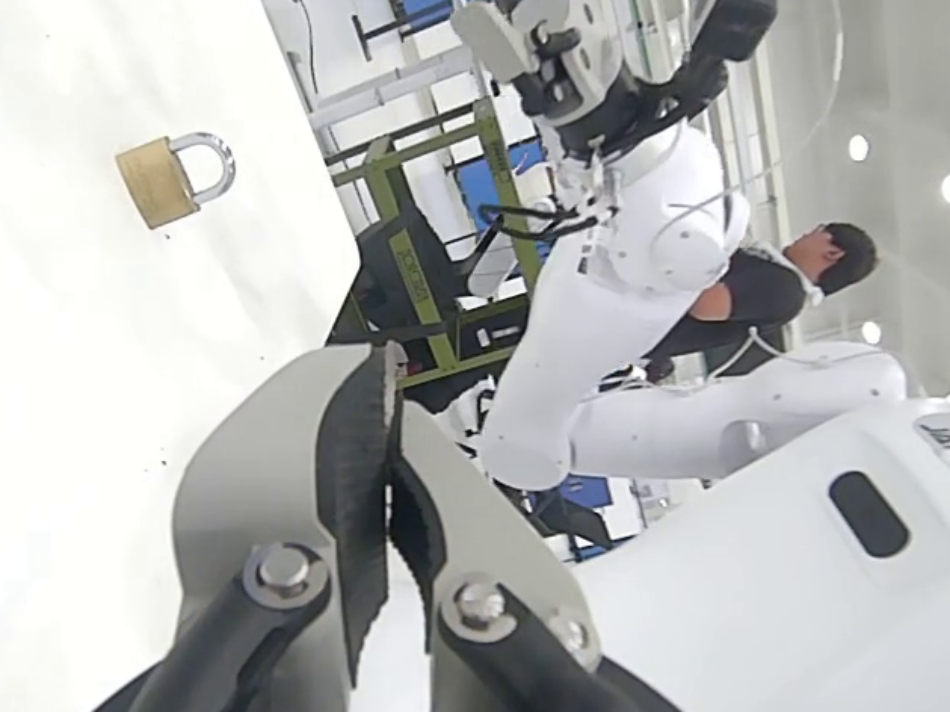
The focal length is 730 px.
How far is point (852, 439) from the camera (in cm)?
43.7
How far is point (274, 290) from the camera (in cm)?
58.7
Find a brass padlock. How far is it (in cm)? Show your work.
Position in the image: (156, 179)
Edge pixels: (165, 138), (195, 211)
Size in the image = sqrt((195 - 165)^2 + (211 - 138)^2) = 79 px
Physical size ≈ 4.3 cm
Depth = focal length * physical size / size in the image = 730 * 4.3 / 79 = 39.7 cm
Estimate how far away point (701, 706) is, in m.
0.38
